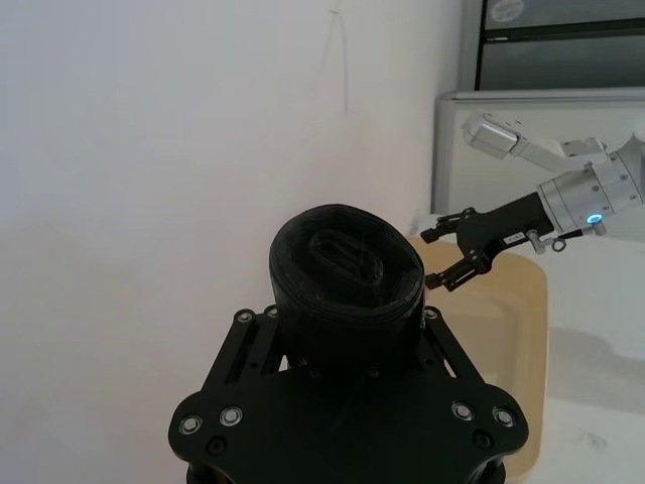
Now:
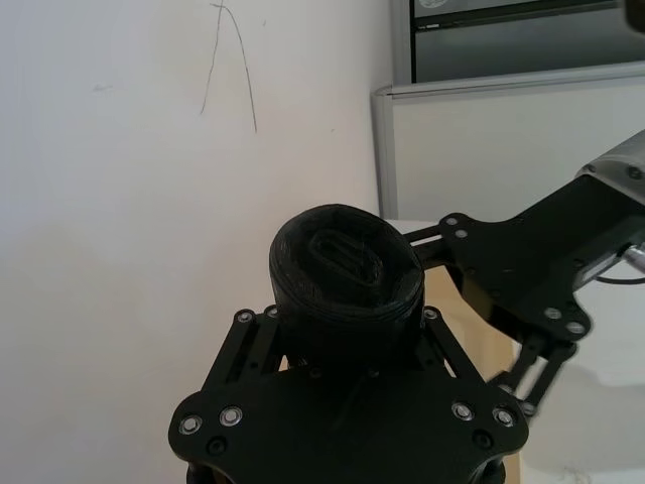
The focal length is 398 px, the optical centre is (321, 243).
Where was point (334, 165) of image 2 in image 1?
[399, 158]
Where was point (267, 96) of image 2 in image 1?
[357, 91]
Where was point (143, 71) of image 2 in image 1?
[283, 63]
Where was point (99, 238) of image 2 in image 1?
[242, 182]
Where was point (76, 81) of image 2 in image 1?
[246, 67]
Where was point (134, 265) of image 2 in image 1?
[258, 208]
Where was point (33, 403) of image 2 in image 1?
[195, 289]
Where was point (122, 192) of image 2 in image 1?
[259, 151]
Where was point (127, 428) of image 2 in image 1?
hidden
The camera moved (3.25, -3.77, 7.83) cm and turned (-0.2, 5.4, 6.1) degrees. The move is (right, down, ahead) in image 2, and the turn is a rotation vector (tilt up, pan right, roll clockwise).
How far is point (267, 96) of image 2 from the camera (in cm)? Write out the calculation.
Same point in image 1: (357, 91)
Lens distortion: small
With the camera's turn undone = (357, 91) rotated by (0.2, -5.4, -6.1) degrees = (303, 89)
Disparity in x = 303 - 267 = 36 px
Pixels from centre = 303 - 321 = -18 px
Depth = (focal length · move right - pixels from centre · move ahead) / disparity = (398 · 3.25 - (-18) · 7.83) / 36 = (1293.5 - (-140.94)) / 36 = 1434.44 / 36 = 39.8 cm
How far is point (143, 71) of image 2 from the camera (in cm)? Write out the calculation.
Same point in image 1: (283, 63)
Lens distortion: small
With the camera's turn undone = (283, 63) rotated by (0.2, -5.4, -6.1) degrees = (225, 66)
Disparity in x = 225 - 143 = 82 px
Pixels from centre = 225 - 321 = -96 px
Depth = (focal length · move right - pixels from centre · move ahead) / disparity = (398 · 3.25 - (-96) · 7.83) / 82 = (1293.5 - (-751.68)) / 82 = 2045.18 / 82 = 24.9 cm
